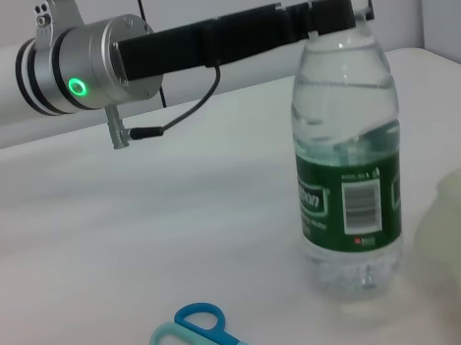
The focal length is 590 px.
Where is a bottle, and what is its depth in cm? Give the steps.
Position in the image: (349, 184)
Edge pixels: (293, 139), (398, 134)
Size in pixels = sqrt((398 - 293)^2 + (139 - 134)^2) = 105 px
True size: about 5.7 cm
Depth = focal length * true size / size in pixels = 590 * 5.7 / 105 = 32.0 cm
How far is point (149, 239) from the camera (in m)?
0.494
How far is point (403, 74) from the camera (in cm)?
74.2
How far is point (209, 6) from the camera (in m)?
0.751
